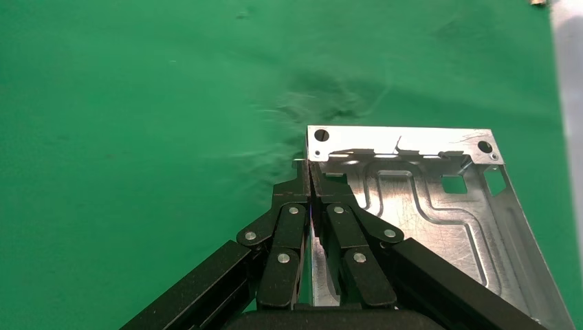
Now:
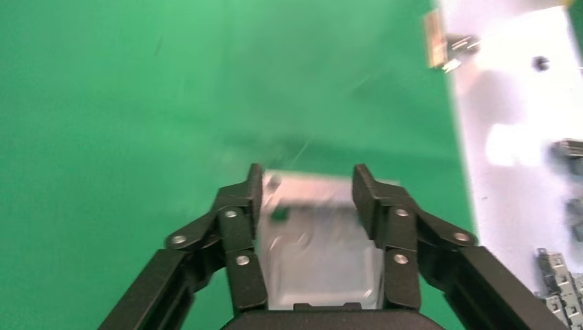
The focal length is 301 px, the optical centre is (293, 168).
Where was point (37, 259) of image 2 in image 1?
[95, 192]
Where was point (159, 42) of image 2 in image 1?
out of view
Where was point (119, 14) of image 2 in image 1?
out of view
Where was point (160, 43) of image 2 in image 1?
out of view
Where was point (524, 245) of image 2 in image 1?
out of view
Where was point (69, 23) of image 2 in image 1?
out of view
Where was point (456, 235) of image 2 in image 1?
on the gripper
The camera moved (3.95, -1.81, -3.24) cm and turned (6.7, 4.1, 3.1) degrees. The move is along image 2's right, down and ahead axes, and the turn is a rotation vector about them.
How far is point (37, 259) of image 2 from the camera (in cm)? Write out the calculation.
Match in image 1: (95, 192)
Lens distortion: small
Without the rotation = (95, 192) rotated by (-6.7, -4.1, -3.1) degrees = (61, 242)
Parallax in x = 61 − 37 = 24 px
Pixels from centre = 61 − 293 = -232 px
Depth = (focal length × move right − pixels from centre × move ahead) / parallax = (301 × 3.95 − (-232) × (-3.24)) / 24 = (1188.95 − 751.68) / 24 = 437.27 / 24 = 18.2 cm
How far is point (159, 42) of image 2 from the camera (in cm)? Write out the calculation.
Match in image 1: out of view, so can't triangulate
Depth ≈ 23.8 cm
